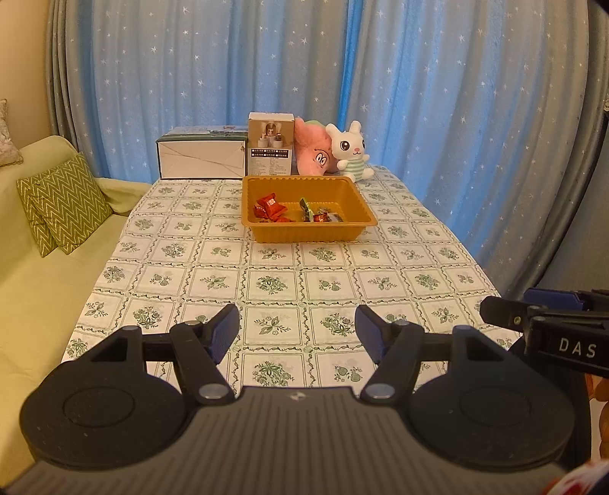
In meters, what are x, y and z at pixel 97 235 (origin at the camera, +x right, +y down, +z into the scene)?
(-0.916, -0.027, 1.072)

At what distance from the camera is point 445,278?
1.718 ft

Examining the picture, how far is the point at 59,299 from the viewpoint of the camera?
750 millimetres

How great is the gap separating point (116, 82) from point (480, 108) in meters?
1.582

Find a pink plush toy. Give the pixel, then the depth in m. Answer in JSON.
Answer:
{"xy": [314, 152], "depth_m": 0.823}

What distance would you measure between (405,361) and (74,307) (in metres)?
1.080

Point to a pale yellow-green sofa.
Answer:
[34, 289]

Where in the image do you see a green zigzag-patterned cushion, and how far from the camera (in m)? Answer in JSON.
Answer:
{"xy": [63, 204], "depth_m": 0.925}

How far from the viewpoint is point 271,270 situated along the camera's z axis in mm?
515

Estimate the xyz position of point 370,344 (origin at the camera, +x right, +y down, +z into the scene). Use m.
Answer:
(0.031, 0.043, 0.111)

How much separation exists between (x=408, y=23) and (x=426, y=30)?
0.082 metres

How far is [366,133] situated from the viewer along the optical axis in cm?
96.9

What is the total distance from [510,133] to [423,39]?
52.4 centimetres

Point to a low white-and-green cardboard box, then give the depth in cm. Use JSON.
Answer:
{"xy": [202, 158], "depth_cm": 77.2}

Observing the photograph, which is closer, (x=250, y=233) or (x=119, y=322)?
(x=119, y=322)

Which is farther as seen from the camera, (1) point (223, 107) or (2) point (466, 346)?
(1) point (223, 107)

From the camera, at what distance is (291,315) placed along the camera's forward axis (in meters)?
0.434

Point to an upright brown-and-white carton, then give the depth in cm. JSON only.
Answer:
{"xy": [271, 145], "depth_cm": 79.1}

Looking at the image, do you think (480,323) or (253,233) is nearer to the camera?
(480,323)

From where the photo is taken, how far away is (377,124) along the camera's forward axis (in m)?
0.944

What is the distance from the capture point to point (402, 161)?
106.2cm

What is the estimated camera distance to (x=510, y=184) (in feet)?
3.293

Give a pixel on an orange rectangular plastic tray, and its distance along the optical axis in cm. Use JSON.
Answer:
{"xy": [308, 230], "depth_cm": 55.6}
